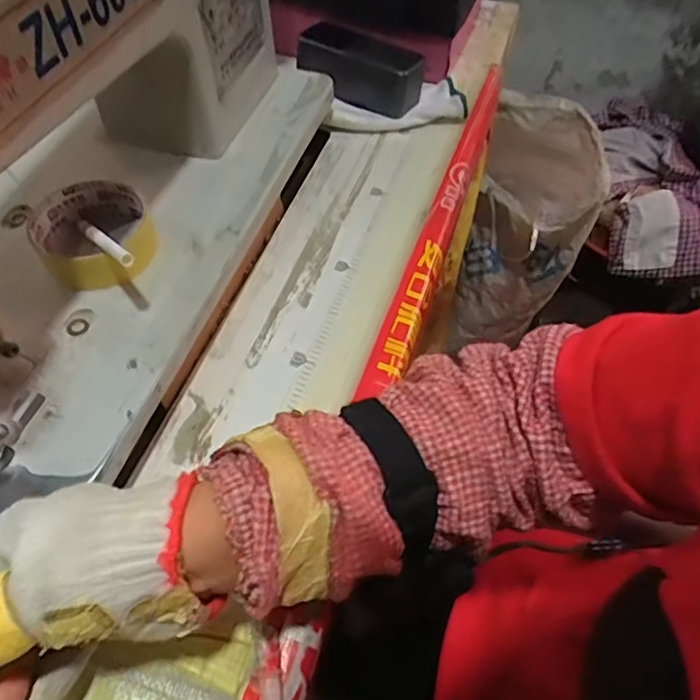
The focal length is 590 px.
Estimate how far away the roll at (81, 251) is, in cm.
41.7
